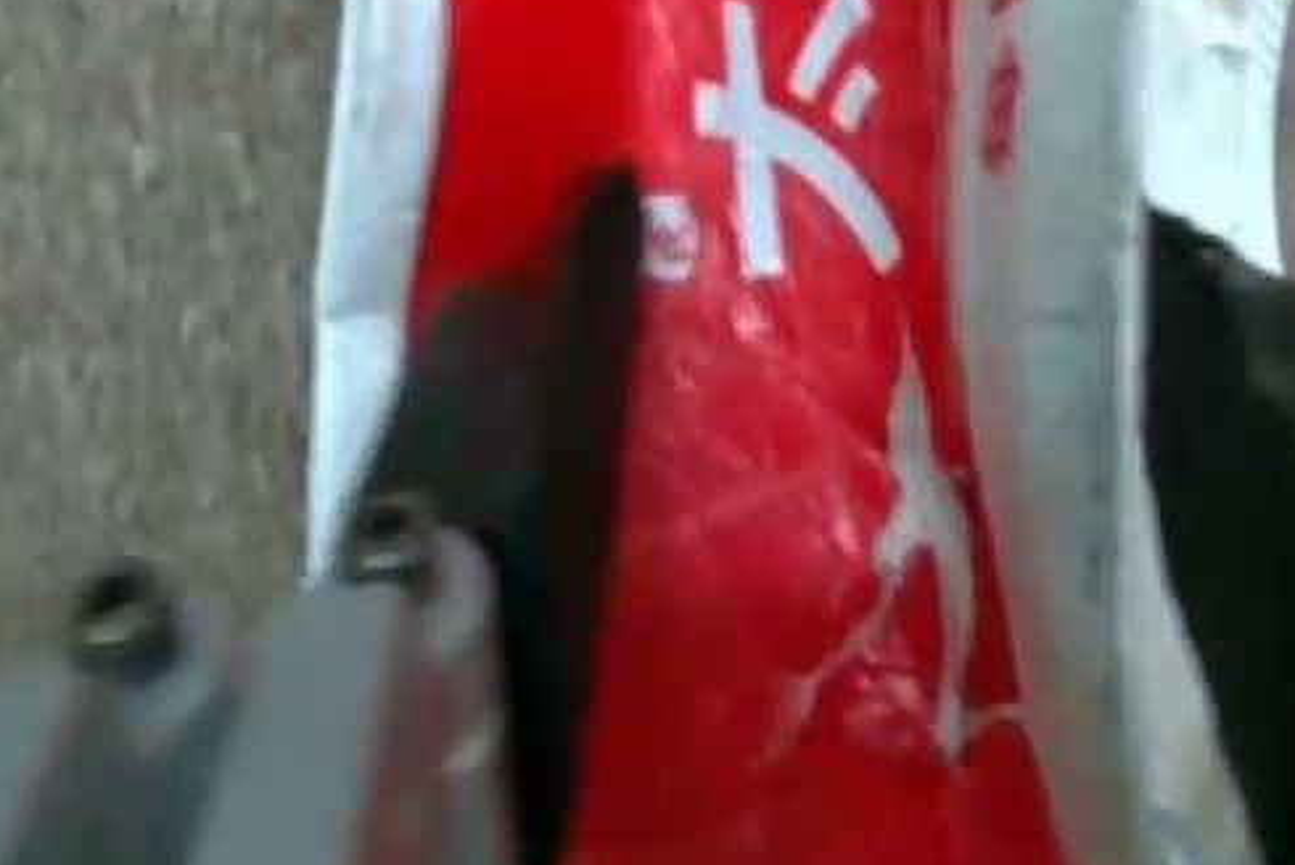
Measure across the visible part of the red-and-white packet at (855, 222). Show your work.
Real size ≈ 10.3 cm
Edge pixels: (325, 217), (1272, 226)
Size in pixels = √((1272 − 325)² + (226 − 217)²) = 947 px
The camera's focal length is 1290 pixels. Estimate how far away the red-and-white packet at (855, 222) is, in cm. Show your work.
Depth = focal length × real size / size in pixels = 1290 × 10.3 / 947 = 14.0 cm
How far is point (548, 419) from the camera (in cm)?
9.4
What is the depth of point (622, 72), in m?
0.126
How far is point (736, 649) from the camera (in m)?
0.123
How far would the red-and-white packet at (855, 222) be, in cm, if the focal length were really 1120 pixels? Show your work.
Depth = focal length × real size / size in pixels = 1120 × 10.3 / 947 = 12.2 cm
